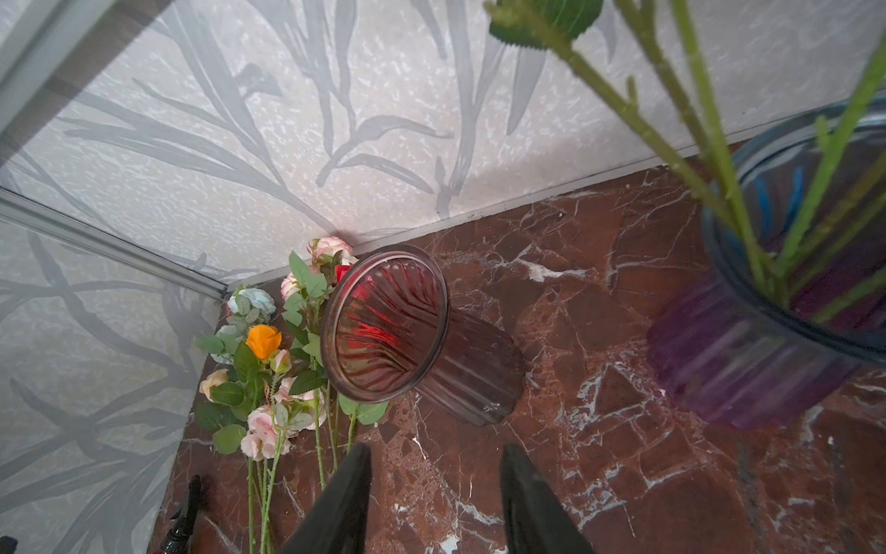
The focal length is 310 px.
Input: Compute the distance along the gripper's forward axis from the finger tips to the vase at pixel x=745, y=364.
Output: approx. 7.7 cm
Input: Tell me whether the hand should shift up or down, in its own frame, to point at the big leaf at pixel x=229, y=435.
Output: down
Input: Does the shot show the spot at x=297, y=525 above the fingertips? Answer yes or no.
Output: no
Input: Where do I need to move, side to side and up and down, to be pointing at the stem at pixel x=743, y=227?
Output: right 12.5 cm; up 4.9 cm
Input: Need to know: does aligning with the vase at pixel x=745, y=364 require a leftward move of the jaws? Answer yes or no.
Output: no
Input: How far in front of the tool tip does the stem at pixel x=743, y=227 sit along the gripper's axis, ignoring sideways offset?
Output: approx. 5.6 cm
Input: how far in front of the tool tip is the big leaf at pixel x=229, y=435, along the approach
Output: approx. 22.8 cm
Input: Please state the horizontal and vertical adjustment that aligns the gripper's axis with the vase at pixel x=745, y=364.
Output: right 18.5 cm; down 3.5 cm
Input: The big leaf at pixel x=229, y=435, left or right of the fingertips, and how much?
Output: left 26.9 cm
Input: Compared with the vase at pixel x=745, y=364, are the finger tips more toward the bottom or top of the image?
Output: bottom
